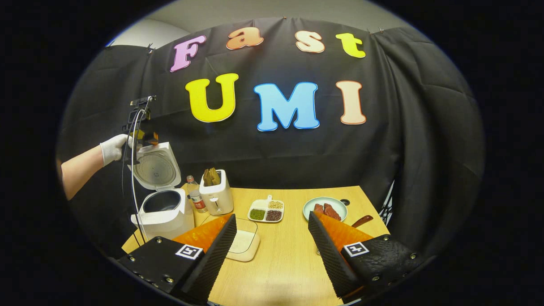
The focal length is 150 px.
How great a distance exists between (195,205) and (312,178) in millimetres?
667

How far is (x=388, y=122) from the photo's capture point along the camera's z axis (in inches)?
26.12

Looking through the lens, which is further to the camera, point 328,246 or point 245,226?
point 245,226

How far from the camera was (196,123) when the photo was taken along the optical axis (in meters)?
0.767

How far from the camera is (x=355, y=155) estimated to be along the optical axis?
2.535 feet

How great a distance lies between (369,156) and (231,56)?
1.088m

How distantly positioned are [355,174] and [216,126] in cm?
91.6

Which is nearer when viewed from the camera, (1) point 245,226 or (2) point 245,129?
(1) point 245,226

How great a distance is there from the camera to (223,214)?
57.3 centimetres

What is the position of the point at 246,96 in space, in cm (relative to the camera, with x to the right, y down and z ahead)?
(-13.8, -34.7, 72.3)

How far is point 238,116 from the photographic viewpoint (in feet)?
2.482

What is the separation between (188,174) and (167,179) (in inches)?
14.57

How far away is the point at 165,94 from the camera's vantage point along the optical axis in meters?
0.696

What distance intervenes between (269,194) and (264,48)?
956 millimetres

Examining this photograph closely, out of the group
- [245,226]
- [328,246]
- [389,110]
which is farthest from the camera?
[389,110]

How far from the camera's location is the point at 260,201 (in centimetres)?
66.8

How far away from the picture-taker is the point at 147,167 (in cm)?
44.7

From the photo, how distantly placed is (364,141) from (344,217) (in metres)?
0.533

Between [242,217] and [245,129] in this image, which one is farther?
[245,129]

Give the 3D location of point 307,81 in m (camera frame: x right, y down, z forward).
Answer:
(0.193, -0.443, 0.683)

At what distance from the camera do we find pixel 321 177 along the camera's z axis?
832mm

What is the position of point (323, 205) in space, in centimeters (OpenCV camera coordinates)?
(23.8, 27.4, 60.2)

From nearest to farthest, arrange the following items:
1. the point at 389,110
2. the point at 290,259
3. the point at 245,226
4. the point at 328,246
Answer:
the point at 328,246, the point at 290,259, the point at 245,226, the point at 389,110
